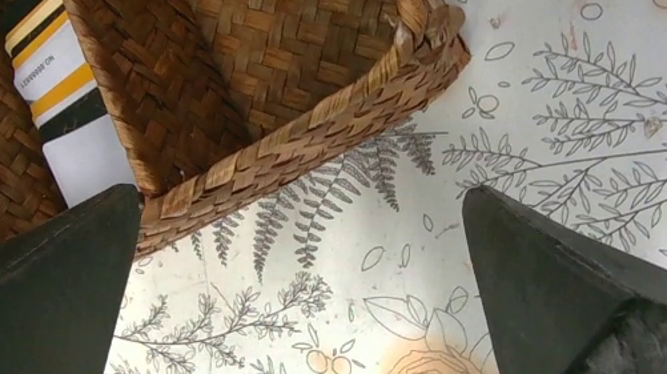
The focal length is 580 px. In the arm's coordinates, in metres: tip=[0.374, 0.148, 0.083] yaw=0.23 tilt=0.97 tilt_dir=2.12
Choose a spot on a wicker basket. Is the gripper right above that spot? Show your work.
Wicker basket: at (264, 21)
Going straight down, the gripper lands at: (386, 181)
Error right in the picture ≈ -0.049 m
Error up in the picture ≈ 0.065 m
Picture right, in the arm's axes = (cos(yaw), sin(yaw)) = (cos(0.23), sin(0.23)) = (0.974, 0.228)
Picture up, in the arm's axes = (-sin(yaw), cos(yaw)) = (-0.228, 0.974)
Move = error right * picture right + error up * picture up = -0.049 * (0.974, 0.228) + 0.065 * (-0.228, 0.974) = (-0.063, 0.052) m
Goal = tip + move = (0.374, 0.148) + (-0.063, 0.052) = (0.311, 0.200) m
Distance to move = sqrt((-0.063)^2 + 0.052^2) = 0.082 m
Lined up (within 0.02 m)? 0.082 >= 0.02, so no
